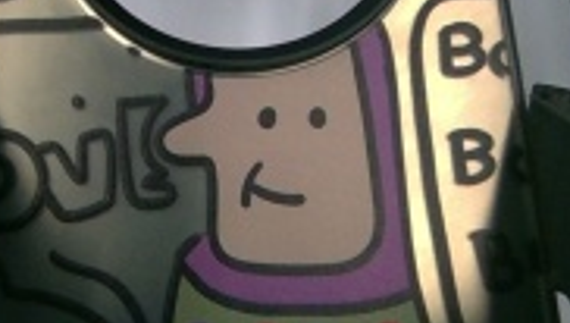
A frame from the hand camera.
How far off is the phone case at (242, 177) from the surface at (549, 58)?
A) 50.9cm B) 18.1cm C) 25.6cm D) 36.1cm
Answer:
B
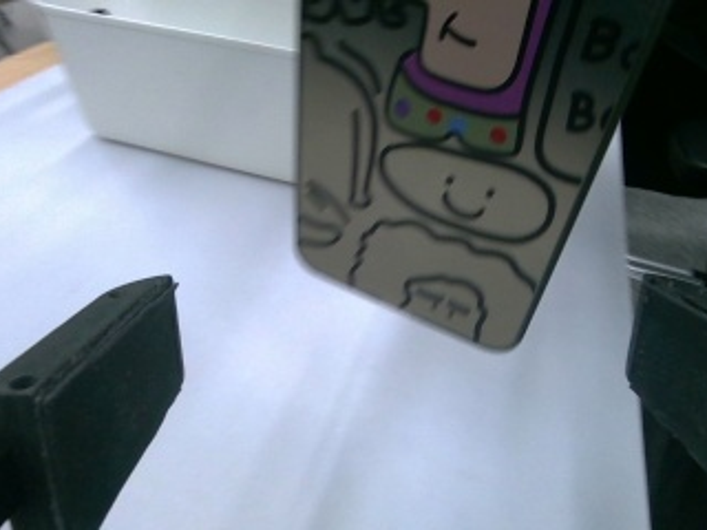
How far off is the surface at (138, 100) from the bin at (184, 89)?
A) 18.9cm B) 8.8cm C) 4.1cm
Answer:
C
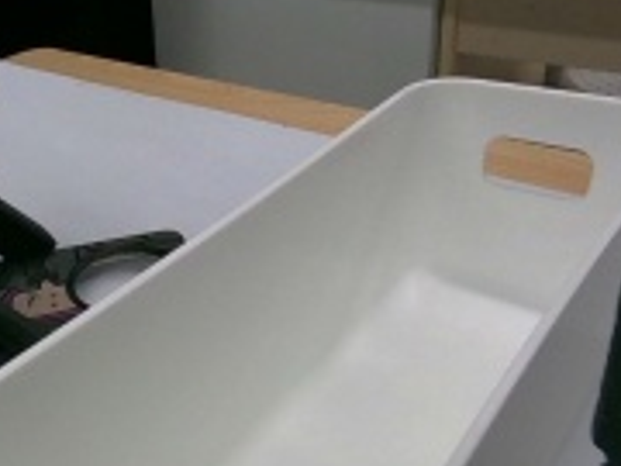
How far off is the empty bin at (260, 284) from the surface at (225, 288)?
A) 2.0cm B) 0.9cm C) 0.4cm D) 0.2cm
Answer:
A
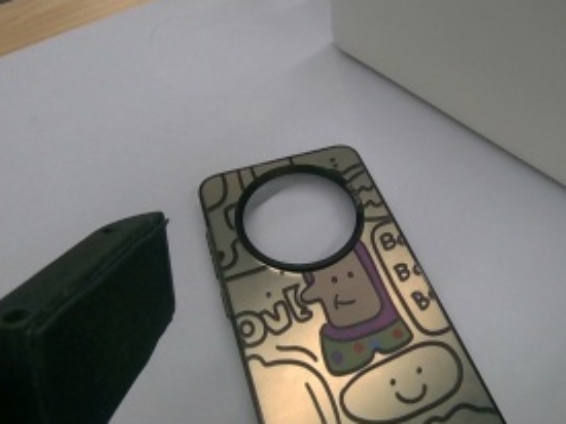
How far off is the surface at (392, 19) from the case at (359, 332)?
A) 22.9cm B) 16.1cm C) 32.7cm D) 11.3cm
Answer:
B
